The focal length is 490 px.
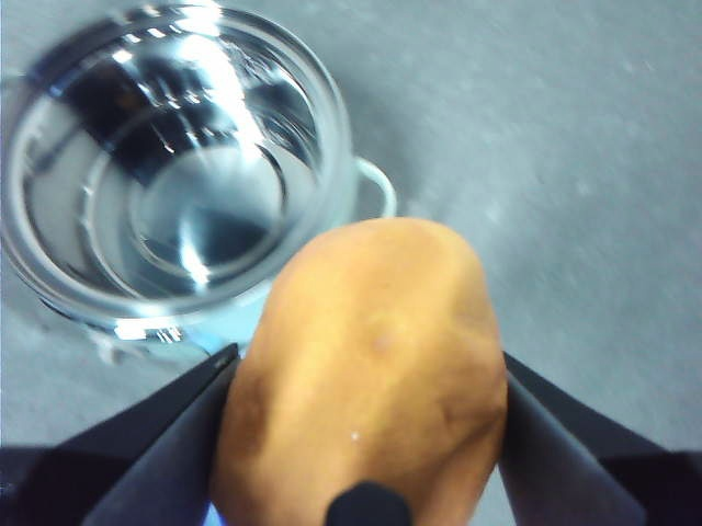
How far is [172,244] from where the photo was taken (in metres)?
0.414

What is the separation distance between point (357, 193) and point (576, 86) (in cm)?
29.8

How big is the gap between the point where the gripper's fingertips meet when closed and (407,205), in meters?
0.335

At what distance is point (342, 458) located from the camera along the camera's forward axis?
0.247ft

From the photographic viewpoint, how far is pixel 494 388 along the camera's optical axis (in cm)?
9.6

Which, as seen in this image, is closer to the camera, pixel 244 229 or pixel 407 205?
pixel 244 229

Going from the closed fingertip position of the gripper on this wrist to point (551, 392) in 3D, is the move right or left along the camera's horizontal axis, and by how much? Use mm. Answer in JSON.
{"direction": "right", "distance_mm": 40}

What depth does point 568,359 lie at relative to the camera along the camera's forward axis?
1.386ft

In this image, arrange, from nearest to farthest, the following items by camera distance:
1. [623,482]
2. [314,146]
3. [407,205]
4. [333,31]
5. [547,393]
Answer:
[623,482]
[547,393]
[314,146]
[407,205]
[333,31]

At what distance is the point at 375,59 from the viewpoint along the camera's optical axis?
49.9cm

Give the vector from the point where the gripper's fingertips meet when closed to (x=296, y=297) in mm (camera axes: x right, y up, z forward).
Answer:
(-12, 19, -39)

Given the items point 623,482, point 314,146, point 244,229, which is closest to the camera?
point 623,482

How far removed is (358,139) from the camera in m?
0.474

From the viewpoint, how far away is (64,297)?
297 millimetres

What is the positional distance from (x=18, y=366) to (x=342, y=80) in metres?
0.386

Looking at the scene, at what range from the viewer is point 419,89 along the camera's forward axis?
491 mm

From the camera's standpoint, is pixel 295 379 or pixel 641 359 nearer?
pixel 295 379

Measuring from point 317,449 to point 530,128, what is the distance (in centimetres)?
46.6

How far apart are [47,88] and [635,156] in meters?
0.493

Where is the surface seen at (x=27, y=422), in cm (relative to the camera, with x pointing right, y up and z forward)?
(-26.8, -13.0, 40.0)

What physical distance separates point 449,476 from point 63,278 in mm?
296

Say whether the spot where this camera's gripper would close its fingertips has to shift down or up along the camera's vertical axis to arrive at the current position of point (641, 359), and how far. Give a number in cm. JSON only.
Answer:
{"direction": "down", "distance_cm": 5.8}

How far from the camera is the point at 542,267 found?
0.444 meters

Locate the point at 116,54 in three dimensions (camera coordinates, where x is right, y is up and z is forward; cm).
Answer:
(-16.9, 14.5, 34.6)

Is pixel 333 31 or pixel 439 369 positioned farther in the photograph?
pixel 333 31

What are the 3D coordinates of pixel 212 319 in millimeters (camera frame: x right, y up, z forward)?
(-89, -35, 300)

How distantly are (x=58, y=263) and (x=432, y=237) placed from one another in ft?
0.978
